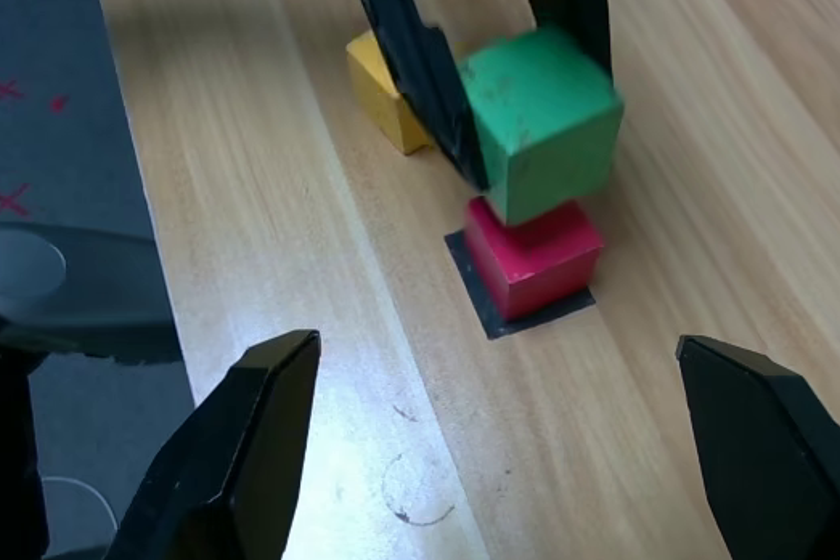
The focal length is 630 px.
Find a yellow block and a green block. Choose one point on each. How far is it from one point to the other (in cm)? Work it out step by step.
Yellow block: pixel (381, 100), depth ≈ 27.9 cm
Green block: pixel (545, 103), depth ≈ 18.5 cm
Offset across the image ≈ 6.7 cm
Depth offset = 27.9 - 18.5 = 9.4 cm
Total distance = √(offset across the image² + depth offset²) = √(6.7² + 9.4²) = 11.5 cm
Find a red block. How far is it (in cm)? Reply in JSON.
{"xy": [538, 260], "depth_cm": 23.4}
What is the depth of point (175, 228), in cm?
29.0
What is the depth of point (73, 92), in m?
1.306
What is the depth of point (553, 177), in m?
0.198
